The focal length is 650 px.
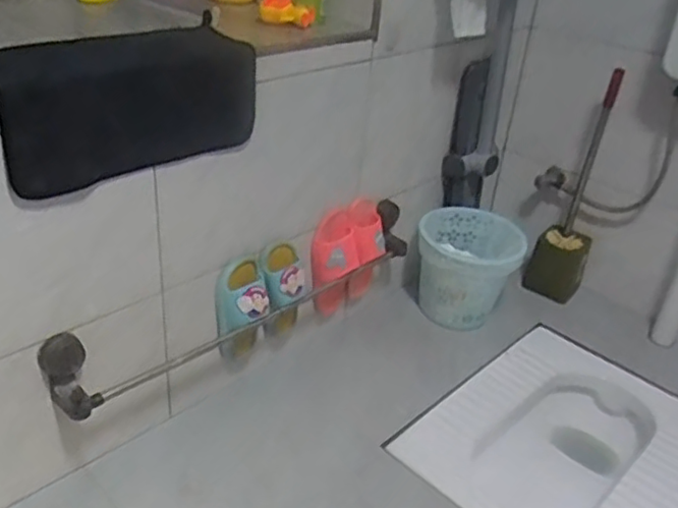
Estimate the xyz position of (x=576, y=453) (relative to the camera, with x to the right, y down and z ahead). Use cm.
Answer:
(47.6, 40.0, 132.7)

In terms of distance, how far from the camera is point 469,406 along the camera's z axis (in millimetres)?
1251

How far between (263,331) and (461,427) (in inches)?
15.94

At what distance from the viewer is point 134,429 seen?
1.066 m

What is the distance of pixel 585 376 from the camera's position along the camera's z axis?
1398mm

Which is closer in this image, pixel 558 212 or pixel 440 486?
pixel 440 486

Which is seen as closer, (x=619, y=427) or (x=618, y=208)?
(x=619, y=427)

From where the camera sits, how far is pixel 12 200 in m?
0.774

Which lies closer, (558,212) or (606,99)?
(606,99)

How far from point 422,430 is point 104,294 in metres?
0.603

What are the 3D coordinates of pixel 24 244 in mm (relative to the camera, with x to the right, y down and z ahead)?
(-396, -12, 813)

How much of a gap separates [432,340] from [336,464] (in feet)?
1.484

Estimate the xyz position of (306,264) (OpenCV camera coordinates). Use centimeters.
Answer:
(-6.0, 1.9, 121.6)

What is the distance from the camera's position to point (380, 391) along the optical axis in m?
1.326

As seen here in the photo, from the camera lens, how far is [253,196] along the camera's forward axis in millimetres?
1156

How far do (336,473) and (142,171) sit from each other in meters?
0.583

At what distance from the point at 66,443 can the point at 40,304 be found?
0.250 metres

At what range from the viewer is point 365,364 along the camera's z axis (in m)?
1.345

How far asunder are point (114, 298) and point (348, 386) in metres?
0.536

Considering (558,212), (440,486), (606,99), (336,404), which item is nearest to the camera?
(440,486)

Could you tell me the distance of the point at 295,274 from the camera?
1163 millimetres

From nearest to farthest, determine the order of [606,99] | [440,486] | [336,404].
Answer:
1. [440,486]
2. [336,404]
3. [606,99]

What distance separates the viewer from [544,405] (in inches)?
53.43
